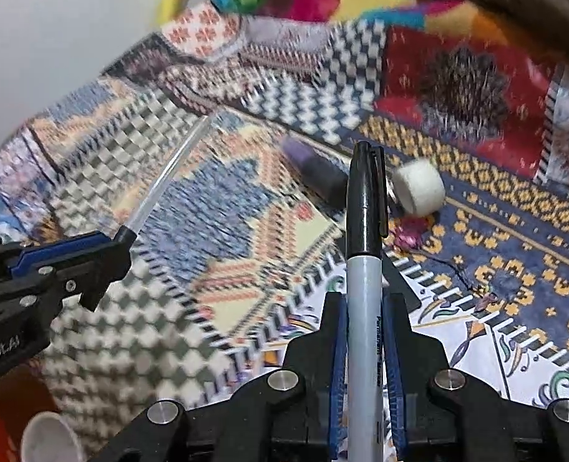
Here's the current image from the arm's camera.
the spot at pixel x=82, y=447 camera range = 228 millimetres
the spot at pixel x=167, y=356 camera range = 256 millimetres
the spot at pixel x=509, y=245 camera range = 225 millimetres
